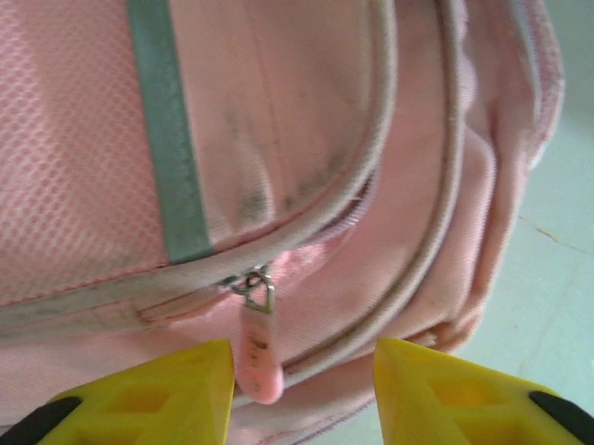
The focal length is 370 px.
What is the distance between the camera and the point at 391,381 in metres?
0.078

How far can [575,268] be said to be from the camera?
0.704 ft

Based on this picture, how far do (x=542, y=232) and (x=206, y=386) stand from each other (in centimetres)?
22.2

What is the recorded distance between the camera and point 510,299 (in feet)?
0.673

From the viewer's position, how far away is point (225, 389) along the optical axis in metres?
0.086

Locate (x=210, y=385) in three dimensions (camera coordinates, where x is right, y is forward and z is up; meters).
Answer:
(-0.018, 0.074, -0.033)

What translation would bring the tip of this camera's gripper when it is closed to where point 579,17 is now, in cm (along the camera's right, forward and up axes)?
(20.0, 16.5, 18.1)

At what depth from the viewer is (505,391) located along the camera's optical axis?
6.4 centimetres

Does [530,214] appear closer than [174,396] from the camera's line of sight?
No

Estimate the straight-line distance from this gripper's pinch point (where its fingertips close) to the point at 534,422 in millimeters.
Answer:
52

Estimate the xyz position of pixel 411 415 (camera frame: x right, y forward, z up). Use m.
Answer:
(0.020, 0.065, -0.035)

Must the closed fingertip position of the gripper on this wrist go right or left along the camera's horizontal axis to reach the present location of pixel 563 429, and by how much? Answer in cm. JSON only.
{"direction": "right", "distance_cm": 3.8}

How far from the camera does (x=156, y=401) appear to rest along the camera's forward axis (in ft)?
0.231

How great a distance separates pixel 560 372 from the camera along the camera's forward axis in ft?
0.653

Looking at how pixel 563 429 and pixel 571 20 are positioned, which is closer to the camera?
pixel 563 429

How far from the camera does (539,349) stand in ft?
0.658

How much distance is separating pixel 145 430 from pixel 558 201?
0.253 m

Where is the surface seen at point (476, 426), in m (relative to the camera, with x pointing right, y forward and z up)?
(0.029, 0.058, -0.033)

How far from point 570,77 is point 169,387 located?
30.4cm

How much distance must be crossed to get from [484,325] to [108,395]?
7.66 inches

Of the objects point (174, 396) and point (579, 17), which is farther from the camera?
point (579, 17)

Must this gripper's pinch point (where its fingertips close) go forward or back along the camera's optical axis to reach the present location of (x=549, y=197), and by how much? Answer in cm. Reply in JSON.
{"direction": "forward", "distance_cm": 12.9}

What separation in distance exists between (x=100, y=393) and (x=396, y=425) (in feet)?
0.190

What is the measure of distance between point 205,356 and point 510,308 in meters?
0.188

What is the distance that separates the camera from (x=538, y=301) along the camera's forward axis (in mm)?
207
